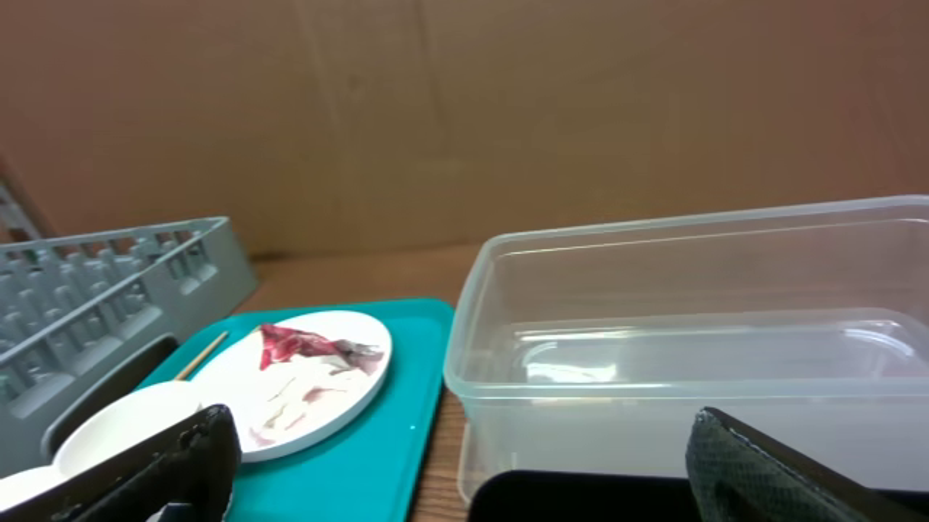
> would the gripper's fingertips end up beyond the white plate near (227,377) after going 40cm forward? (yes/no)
yes
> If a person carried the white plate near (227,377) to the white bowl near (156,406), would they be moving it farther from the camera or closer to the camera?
closer
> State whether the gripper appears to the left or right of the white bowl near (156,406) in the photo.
right
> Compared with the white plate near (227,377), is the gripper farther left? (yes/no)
no
